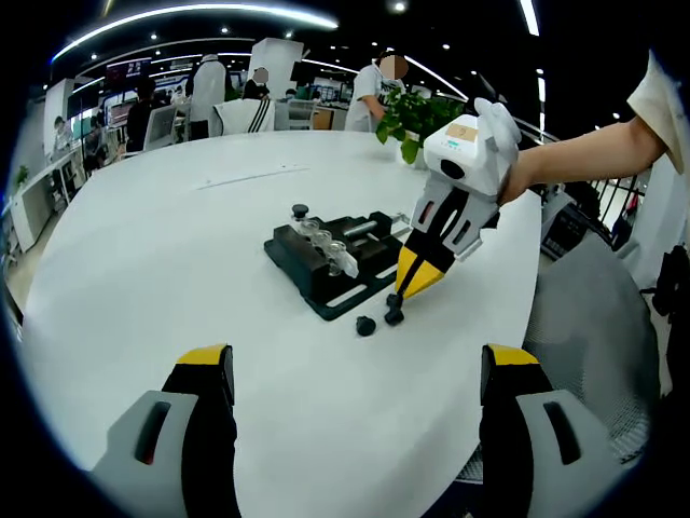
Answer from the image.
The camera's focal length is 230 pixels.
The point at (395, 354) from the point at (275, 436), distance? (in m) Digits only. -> 0.128
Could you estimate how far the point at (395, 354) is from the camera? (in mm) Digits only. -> 195
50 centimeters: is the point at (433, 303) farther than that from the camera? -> no
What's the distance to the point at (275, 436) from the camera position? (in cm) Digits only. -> 11.6
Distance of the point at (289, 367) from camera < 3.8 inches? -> no
